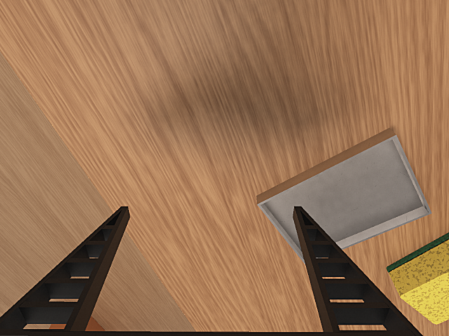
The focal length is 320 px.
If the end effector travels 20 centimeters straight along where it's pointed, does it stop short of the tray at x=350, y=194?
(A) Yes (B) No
B
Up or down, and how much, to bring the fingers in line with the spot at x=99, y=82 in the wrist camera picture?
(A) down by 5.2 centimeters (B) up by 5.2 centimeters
B
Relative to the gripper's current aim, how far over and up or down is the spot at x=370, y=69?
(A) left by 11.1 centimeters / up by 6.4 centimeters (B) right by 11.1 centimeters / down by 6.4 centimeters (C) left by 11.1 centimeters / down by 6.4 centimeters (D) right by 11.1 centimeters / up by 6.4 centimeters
D
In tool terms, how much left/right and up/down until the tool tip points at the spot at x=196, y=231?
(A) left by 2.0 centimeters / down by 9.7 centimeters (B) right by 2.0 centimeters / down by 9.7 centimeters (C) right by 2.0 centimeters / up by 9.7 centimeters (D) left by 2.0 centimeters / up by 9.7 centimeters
A
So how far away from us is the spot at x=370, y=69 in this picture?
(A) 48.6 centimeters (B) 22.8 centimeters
B
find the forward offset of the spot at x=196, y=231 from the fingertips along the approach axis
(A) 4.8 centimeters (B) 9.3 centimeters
B
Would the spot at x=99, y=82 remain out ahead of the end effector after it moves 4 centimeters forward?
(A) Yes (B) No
A
